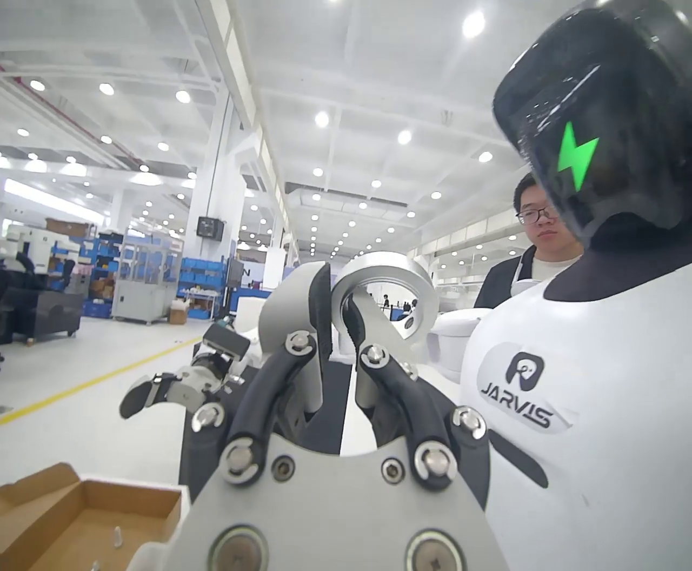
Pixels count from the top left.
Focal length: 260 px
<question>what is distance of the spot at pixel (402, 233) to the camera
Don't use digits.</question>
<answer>nine hundred eighty-three centimetres</answer>
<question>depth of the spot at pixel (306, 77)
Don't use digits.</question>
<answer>four hundred ninety-seven centimetres</answer>
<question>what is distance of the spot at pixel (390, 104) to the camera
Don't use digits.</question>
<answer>five hundred eighteen centimetres</answer>
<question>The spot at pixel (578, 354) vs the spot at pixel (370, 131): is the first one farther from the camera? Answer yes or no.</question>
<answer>no</answer>
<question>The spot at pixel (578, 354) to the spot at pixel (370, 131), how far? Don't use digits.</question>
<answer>six hundred ninety-four centimetres</answer>
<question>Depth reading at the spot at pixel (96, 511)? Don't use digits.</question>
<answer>forty-nine centimetres</answer>
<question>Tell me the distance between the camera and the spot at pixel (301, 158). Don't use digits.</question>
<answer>seven hundred twenty-seven centimetres</answer>
